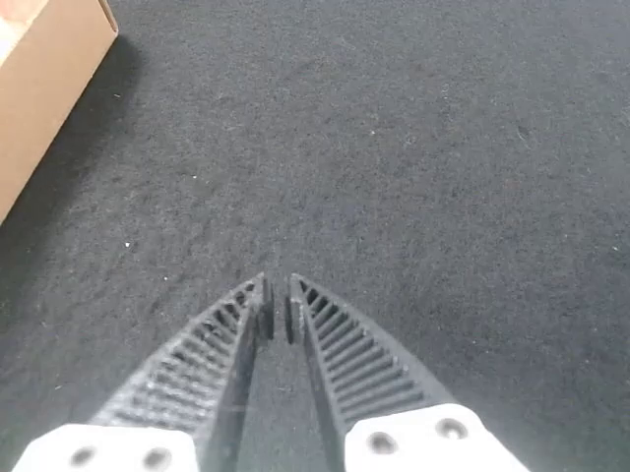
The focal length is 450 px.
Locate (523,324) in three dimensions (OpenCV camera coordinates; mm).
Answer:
(87, 38, 181)

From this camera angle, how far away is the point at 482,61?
0.243 metres

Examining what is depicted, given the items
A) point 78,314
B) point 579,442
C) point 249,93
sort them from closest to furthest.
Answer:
1. point 579,442
2. point 78,314
3. point 249,93

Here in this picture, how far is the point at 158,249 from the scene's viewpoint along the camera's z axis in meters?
0.202

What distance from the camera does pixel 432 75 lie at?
24.0cm

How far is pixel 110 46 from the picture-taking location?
0.262 m

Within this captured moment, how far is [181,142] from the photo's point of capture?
0.750 feet

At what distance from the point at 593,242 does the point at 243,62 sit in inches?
7.75

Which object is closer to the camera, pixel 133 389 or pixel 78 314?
pixel 133 389

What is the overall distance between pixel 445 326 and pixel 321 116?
121mm

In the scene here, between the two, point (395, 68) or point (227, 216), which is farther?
point (395, 68)

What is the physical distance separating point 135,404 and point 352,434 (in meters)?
0.043

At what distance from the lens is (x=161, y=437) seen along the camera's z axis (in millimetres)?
78

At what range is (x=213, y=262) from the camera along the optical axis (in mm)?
198

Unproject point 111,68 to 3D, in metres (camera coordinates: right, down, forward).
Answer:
(-0.112, -0.093, 0.254)

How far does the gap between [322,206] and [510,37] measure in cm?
14.9

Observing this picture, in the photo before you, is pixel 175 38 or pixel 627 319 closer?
pixel 627 319

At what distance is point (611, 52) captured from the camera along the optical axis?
0.793ft

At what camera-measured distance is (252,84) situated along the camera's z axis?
0.799ft

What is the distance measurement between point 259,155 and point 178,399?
0.150 m

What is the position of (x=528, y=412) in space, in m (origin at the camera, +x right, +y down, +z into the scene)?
(0.082, 0.067, 0.167)

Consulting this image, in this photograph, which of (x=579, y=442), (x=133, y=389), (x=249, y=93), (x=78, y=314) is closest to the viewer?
(x=133, y=389)

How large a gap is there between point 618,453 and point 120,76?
0.289 m
